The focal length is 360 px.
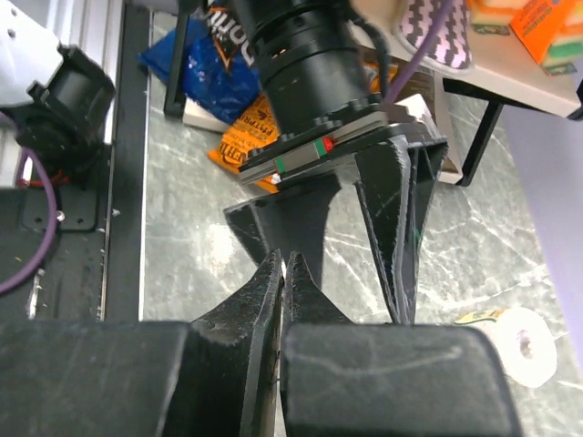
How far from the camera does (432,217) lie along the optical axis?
61.2 centimetres

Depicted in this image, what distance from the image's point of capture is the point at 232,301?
93 mm

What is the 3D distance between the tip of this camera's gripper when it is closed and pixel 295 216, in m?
0.062

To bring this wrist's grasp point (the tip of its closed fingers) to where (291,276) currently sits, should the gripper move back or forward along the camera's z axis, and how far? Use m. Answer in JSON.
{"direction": "back", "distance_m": 0.036}

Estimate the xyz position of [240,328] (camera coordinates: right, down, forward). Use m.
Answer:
(-0.012, 0.023, 0.074)

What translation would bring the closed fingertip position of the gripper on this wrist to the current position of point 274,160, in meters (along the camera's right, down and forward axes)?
(-0.006, -0.047, 0.031)

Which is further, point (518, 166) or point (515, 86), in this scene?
point (518, 166)

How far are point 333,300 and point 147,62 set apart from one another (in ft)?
1.412

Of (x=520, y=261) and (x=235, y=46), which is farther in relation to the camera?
(x=520, y=261)

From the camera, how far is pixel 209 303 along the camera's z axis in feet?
1.433

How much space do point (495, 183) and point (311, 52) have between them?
64.7cm

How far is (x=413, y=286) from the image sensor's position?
0.172 meters

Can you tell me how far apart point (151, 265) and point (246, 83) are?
273 mm

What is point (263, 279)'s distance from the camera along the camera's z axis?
0.110 m

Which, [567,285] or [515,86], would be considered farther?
[567,285]

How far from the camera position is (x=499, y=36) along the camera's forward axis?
17.32 inches

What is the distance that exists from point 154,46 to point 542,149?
0.722 meters

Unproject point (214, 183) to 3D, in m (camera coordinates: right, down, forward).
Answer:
(-0.114, -0.045, 0.491)

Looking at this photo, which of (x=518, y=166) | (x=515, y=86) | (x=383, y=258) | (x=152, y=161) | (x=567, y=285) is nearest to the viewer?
(x=383, y=258)

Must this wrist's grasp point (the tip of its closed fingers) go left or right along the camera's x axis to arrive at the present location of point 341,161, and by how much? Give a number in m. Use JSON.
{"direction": "right", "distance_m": 0.026}

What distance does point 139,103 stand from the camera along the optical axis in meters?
0.497

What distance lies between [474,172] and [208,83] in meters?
0.467

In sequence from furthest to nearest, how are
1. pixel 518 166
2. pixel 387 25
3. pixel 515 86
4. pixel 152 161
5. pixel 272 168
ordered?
pixel 518 166 > pixel 152 161 > pixel 515 86 > pixel 387 25 > pixel 272 168

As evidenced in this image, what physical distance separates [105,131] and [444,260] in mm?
540

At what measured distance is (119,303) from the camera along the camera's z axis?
0.406 m

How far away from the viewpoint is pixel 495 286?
61.2cm

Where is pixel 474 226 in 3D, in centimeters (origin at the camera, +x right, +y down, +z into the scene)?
(31.7, 1.7, 64.2)
